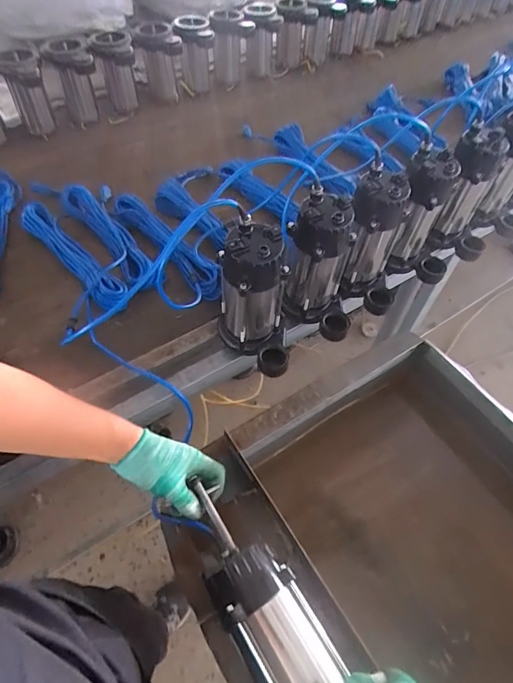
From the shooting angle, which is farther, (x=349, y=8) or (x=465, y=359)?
(x=465, y=359)

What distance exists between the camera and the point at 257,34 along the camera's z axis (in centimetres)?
127.3

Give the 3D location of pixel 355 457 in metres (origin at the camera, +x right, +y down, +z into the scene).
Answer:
(0.193, 0.228, 0.792)

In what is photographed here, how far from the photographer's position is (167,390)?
2.295 ft

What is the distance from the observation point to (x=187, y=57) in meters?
1.224

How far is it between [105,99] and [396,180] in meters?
1.028

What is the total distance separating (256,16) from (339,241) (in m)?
0.994

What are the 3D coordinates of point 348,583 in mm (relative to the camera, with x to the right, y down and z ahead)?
(169, 444, 743)

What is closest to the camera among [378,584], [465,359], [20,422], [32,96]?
[20,422]

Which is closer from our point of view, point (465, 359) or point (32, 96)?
point (32, 96)

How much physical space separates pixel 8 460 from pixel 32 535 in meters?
0.861

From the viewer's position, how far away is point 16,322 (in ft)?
2.597

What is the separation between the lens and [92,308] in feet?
2.444

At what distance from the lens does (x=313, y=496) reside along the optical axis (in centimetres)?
78.2

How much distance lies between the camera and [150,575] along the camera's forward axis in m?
1.242

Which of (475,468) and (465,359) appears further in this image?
(465,359)

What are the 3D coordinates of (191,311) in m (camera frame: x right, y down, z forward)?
(-0.127, -0.059, 0.794)

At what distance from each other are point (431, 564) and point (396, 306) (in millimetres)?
696

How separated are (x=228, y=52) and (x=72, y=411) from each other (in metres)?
1.315

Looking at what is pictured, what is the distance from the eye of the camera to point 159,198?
0.944 m

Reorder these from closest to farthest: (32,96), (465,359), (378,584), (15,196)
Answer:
(378,584) < (15,196) < (32,96) < (465,359)

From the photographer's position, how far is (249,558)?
481 mm

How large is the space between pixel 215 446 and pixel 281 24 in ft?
4.484
